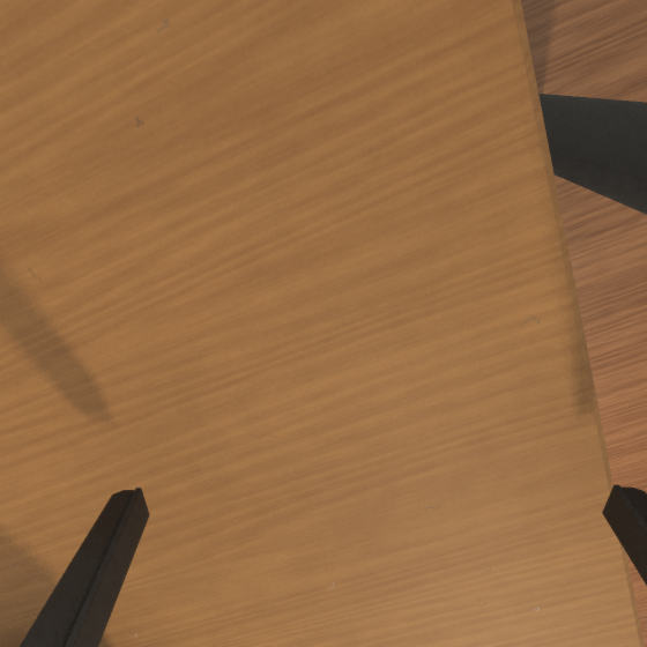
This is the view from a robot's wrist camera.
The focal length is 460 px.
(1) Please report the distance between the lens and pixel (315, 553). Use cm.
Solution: About 12.8 cm
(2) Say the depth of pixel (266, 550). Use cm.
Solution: About 12.8 cm
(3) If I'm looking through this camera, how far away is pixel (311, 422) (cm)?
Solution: About 10.6 cm
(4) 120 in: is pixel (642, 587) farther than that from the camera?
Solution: Nope
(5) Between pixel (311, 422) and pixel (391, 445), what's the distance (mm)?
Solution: About 20 mm
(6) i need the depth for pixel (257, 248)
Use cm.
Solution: About 8.6 cm
